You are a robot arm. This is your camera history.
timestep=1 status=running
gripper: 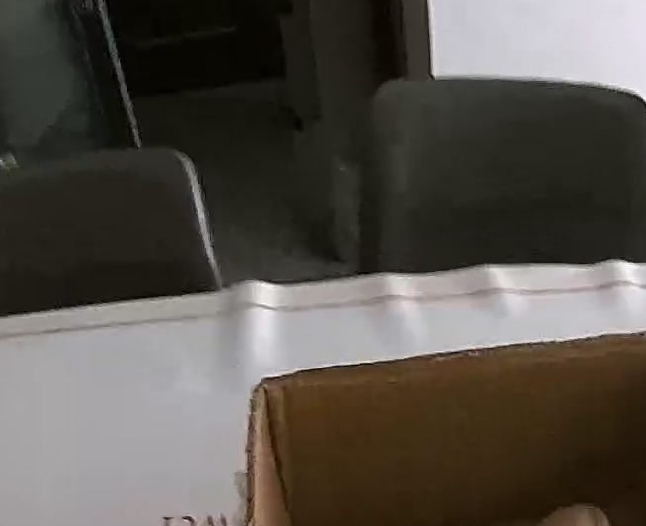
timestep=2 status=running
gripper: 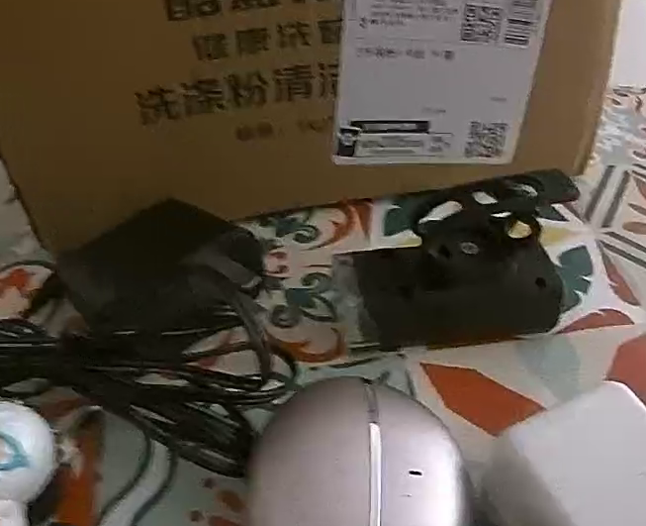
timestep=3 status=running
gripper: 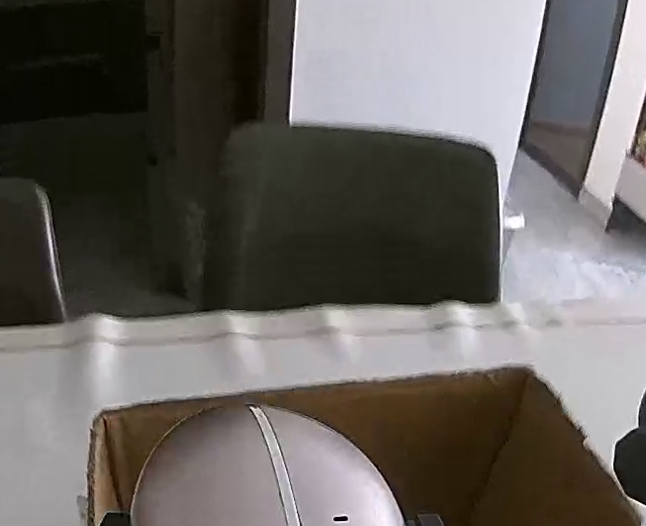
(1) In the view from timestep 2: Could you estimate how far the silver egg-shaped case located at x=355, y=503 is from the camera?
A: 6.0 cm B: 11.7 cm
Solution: B
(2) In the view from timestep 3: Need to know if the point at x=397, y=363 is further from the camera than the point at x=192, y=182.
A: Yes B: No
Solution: B
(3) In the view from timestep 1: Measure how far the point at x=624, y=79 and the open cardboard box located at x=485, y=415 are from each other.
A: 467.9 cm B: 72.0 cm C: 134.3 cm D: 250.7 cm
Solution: C
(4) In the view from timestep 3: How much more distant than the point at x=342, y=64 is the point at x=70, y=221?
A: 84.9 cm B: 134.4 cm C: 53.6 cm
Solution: A
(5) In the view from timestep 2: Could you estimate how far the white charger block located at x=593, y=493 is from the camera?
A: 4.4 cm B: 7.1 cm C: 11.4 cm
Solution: C
